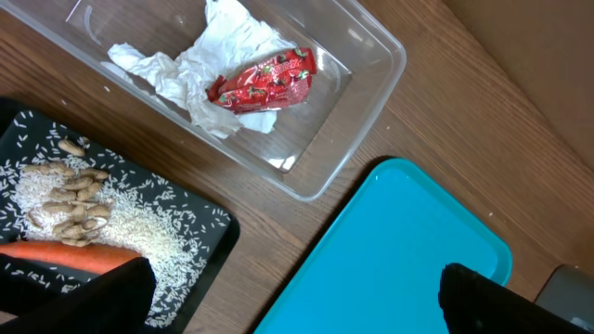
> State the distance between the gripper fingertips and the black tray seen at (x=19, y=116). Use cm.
36.0 centimetres
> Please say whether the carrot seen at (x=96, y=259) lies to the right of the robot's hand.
no
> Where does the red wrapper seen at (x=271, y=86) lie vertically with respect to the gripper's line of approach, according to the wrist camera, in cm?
up 1.1 centimetres
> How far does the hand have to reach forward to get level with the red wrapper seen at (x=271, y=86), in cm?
24.2 centimetres
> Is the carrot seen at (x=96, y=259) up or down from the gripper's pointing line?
down
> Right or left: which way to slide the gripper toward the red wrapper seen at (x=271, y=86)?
left
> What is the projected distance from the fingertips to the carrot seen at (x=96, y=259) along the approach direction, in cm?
17.3 centimetres
